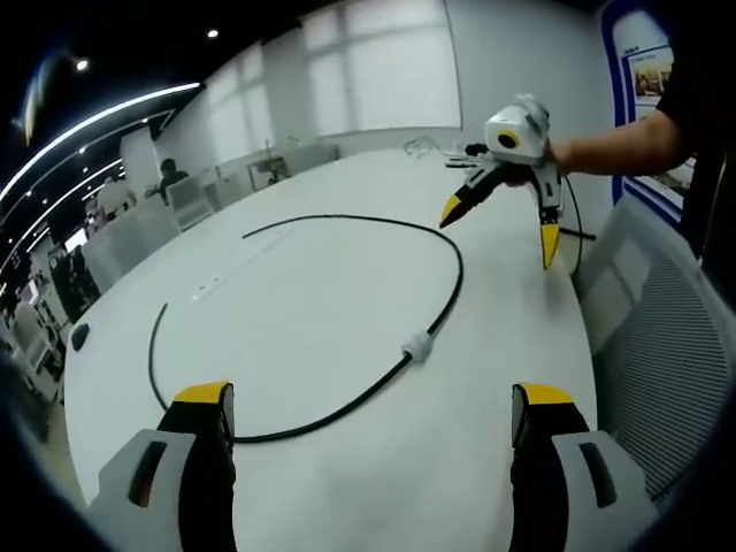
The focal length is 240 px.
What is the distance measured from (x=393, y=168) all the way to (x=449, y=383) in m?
1.081

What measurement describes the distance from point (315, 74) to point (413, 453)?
10.413 feet

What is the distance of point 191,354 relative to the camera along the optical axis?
0.256 metres

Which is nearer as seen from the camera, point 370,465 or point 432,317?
point 370,465

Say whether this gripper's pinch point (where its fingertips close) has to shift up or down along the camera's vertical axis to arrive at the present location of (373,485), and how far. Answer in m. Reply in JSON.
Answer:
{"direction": "down", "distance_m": 0.098}

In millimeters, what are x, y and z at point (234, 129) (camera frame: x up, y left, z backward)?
(2334, 2147, -2817)

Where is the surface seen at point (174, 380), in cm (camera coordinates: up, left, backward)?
(-13.2, 25.8, -21.8)

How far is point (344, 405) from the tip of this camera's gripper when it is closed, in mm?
103

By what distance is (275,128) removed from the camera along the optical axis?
8.560 ft

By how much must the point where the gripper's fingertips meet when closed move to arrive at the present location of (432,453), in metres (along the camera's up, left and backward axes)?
(-0.079, -0.045, -0.036)

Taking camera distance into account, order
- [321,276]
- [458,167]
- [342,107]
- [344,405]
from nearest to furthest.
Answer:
[344,405] < [321,276] < [458,167] < [342,107]

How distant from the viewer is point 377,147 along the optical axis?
232.7 cm

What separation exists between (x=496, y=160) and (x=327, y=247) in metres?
0.328

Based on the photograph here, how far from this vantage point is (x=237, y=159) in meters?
3.112

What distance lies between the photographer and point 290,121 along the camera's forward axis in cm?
248.3

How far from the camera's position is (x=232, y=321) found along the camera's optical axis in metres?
0.307

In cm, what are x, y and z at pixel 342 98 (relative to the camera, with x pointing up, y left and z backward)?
(197.5, 32.4, -211.4)

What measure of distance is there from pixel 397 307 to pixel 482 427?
0.175m

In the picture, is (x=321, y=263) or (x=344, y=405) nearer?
(x=344, y=405)

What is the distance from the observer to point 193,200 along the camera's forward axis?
2.046 meters

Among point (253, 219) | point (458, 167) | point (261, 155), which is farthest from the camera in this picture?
point (261, 155)

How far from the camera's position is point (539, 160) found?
0.213m

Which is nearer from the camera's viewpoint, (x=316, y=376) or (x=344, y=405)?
(x=344, y=405)

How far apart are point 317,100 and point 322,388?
3.003 metres

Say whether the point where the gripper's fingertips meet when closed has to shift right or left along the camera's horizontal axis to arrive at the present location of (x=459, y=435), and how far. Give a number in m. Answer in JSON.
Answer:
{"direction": "right", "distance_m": 0.068}

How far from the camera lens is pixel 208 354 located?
10.06 inches

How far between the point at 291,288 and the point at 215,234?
0.503 meters
